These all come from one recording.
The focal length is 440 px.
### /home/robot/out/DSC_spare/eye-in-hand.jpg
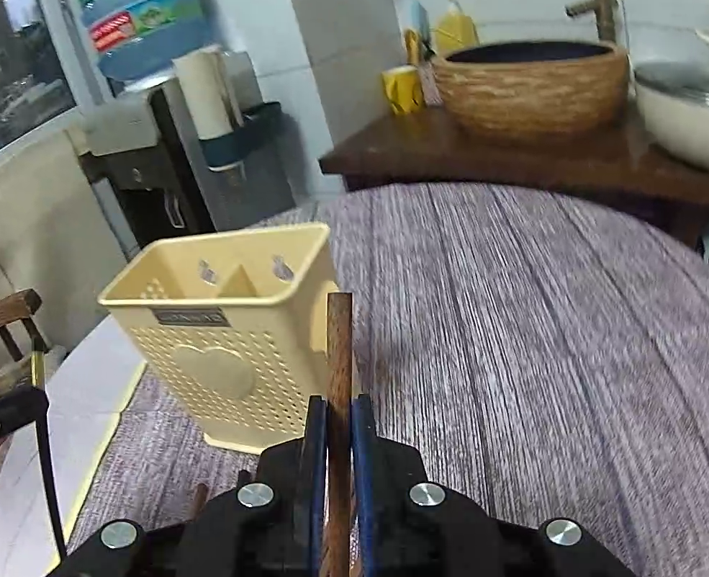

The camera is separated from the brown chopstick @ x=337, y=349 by 4.9 in.
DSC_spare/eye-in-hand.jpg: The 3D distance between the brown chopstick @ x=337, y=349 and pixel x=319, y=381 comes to 5.0 in.
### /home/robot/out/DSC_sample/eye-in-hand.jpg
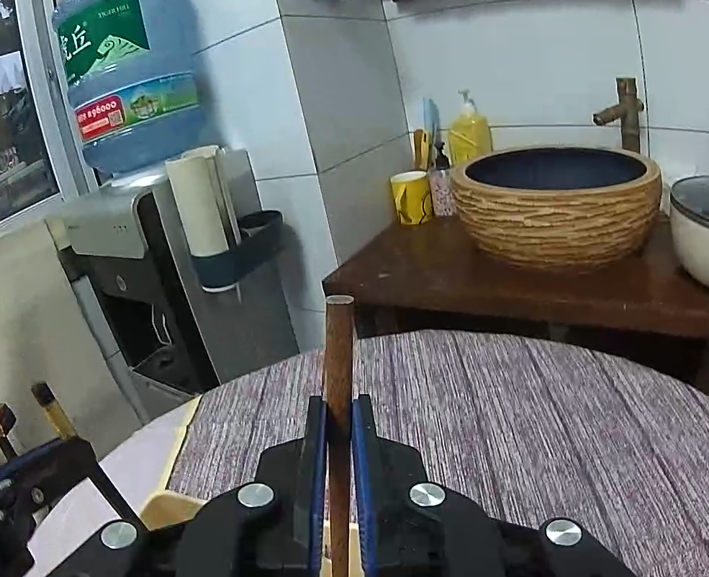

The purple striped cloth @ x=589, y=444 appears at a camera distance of 14.0 in.
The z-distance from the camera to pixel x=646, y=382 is 15.8 in.
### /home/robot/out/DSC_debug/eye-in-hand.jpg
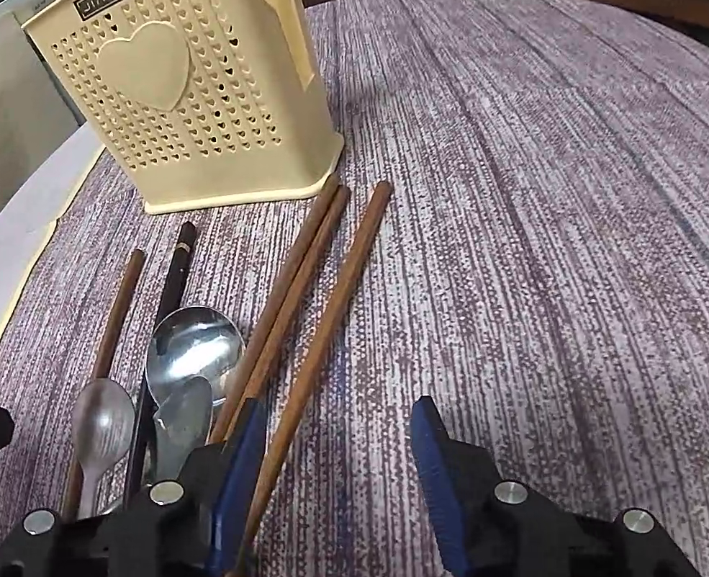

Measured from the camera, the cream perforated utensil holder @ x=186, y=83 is 7.4 in away.
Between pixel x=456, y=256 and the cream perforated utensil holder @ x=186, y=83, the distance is 6.0 in.
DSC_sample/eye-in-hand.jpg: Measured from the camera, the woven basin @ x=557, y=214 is 22.2 in away.
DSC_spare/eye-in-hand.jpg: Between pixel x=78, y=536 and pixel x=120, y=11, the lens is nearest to pixel x=78, y=536.
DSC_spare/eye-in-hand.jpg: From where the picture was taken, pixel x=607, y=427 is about 10.3 in away.
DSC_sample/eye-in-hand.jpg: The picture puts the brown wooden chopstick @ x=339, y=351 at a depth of 4.6 in.
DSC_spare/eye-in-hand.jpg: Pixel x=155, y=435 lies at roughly 13.8 in from the camera.
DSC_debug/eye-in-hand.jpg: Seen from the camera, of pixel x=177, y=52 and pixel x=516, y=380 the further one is pixel x=177, y=52.
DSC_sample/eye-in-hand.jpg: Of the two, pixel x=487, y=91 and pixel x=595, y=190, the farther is pixel x=487, y=91.
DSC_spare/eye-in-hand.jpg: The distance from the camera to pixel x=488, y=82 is 24.5 in.
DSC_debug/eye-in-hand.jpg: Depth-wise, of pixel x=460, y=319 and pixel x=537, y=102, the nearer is pixel x=460, y=319.
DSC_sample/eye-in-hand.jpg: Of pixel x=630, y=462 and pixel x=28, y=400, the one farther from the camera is pixel x=28, y=400.
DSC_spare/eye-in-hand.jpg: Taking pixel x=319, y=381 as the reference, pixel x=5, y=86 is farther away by 19.1 in.
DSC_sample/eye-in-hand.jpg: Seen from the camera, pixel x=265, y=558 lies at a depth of 2.6 in.
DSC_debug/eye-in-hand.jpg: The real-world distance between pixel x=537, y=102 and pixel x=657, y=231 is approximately 4.9 in.
